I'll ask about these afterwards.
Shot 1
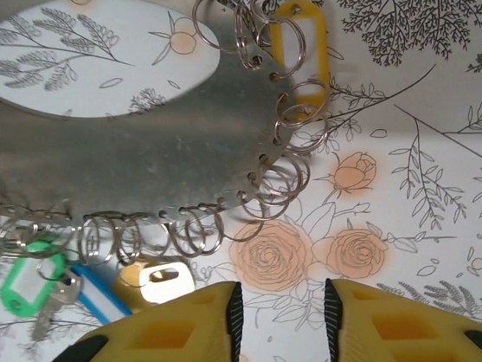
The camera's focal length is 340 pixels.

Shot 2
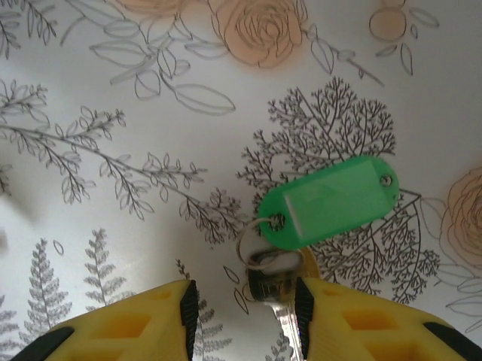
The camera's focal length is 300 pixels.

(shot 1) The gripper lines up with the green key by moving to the left.
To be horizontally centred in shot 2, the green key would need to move left.
